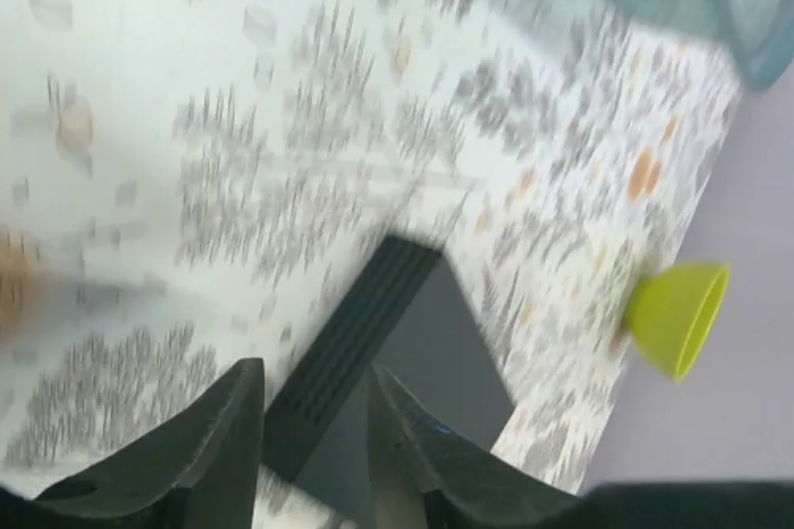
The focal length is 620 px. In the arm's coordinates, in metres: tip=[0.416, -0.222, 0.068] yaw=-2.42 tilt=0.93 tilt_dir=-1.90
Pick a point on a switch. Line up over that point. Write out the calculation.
Switch: at (409, 346)
Spot straight below the gripper: (189, 318)
Gap right in the image ≈ 0.076 m
Gap up in the image ≈ -0.033 m
Image right, in the arm's axes = (cos(yaw), sin(yaw)) = (cos(-2.42), sin(-2.42)) = (-0.751, -0.661)
Image up, in the arm's axes = (-sin(yaw), cos(yaw)) = (0.661, -0.751)
Move = gap right × image right + gap up × image up = 0.076 × (-0.751, -0.661) + (-0.033) × (0.661, -0.751) = (-0.079, -0.025) m
New position = tip + move = (0.416, -0.222) + (-0.079, -0.025) = (0.337, -0.247) m
Length of the move = √((-0.079)² + (-0.025)²) = 0.083 m
Lined up before moving (within 0.02 m)? 0.083 ≥ 0.02, so no
